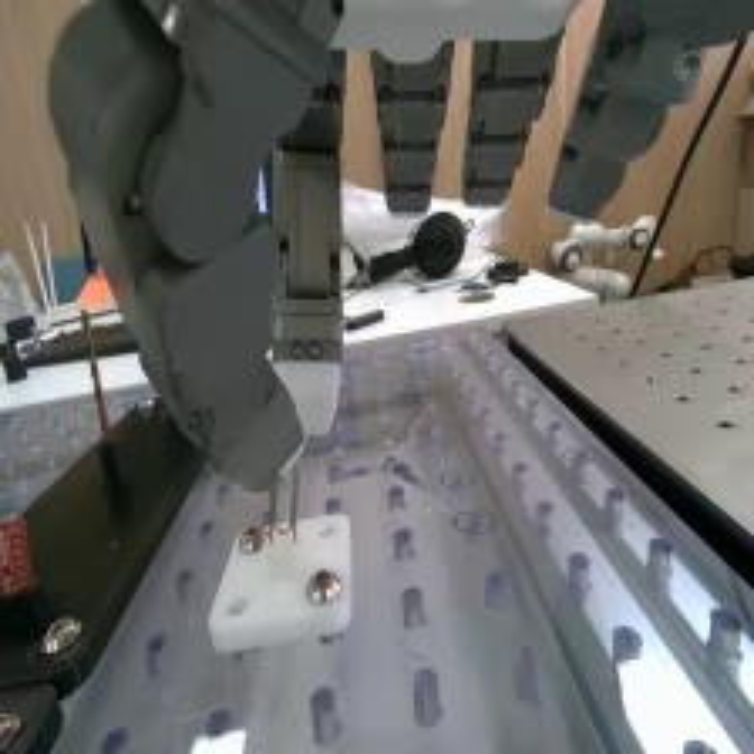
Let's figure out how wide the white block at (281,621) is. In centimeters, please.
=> 3.9 cm
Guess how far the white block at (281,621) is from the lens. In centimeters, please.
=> 12.4 cm
